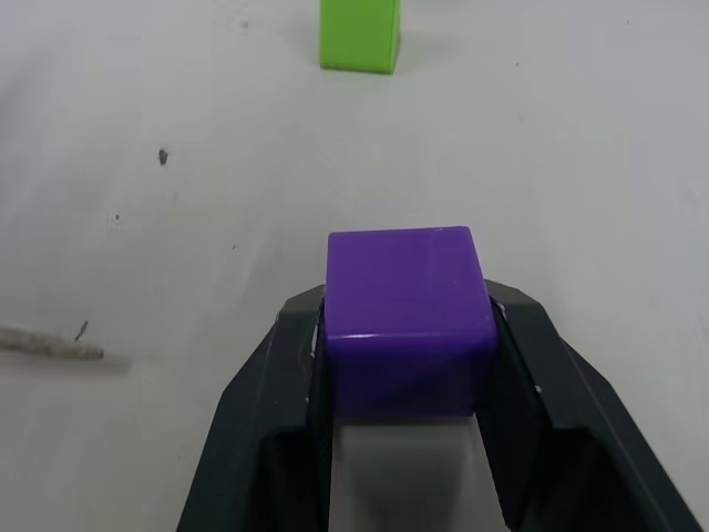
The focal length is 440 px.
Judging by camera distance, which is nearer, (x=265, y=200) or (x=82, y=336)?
(x=82, y=336)

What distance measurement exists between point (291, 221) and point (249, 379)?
7.2cm

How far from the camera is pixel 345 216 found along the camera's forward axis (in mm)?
130

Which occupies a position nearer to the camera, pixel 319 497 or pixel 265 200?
pixel 319 497

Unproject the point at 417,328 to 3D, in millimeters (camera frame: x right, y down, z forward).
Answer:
(10, 11, 71)

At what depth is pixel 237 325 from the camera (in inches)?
4.29

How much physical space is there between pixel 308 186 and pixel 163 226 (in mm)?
45

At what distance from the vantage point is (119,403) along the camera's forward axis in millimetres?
97

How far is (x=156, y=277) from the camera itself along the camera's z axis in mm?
118

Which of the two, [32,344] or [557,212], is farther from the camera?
[557,212]

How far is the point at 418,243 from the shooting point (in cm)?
8.3

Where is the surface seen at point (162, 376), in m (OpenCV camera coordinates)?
(-0.045, 0.027, 0.101)

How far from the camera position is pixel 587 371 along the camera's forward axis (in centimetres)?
6.2

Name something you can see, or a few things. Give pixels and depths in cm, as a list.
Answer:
- glossy purple cube (407, 315): 7.3 cm

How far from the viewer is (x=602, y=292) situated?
4.43 inches

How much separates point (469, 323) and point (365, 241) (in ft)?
0.08

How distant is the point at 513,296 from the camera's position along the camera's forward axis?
3.05 inches

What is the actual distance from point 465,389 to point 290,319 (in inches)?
1.37
